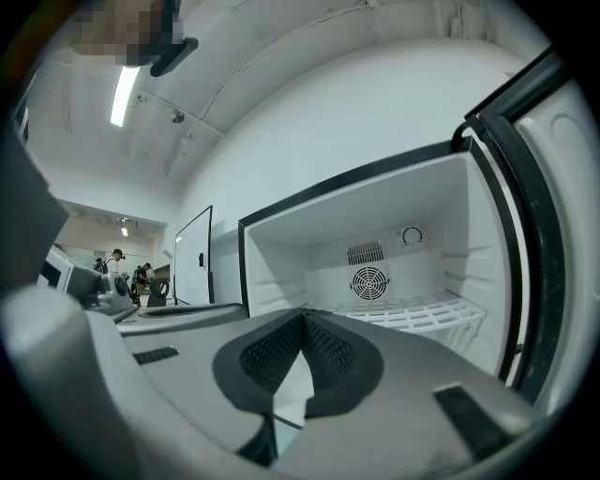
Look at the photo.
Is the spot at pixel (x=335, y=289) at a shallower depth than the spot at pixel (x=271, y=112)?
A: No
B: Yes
B: Yes

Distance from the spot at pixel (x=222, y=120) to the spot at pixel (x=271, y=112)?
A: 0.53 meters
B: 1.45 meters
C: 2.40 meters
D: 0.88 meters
D: 0.88 meters

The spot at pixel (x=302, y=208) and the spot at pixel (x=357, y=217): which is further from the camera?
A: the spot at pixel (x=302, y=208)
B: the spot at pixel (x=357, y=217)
B: the spot at pixel (x=357, y=217)

